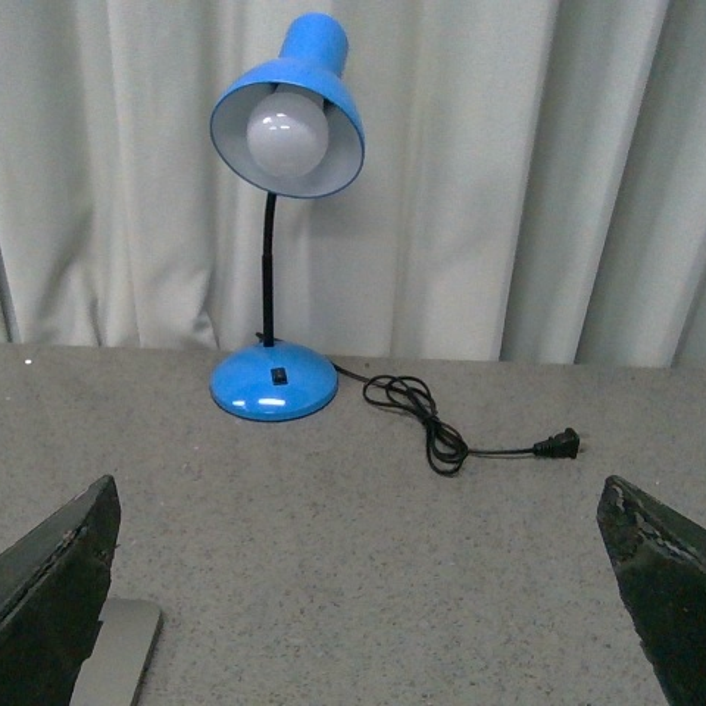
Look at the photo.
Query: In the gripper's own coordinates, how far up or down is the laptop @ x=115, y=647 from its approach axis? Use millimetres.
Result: 274 millimetres down
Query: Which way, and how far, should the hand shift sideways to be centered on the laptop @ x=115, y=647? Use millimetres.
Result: 125 millimetres left
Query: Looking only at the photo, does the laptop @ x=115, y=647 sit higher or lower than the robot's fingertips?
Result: lower
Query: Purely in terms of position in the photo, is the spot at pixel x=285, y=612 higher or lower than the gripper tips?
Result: lower
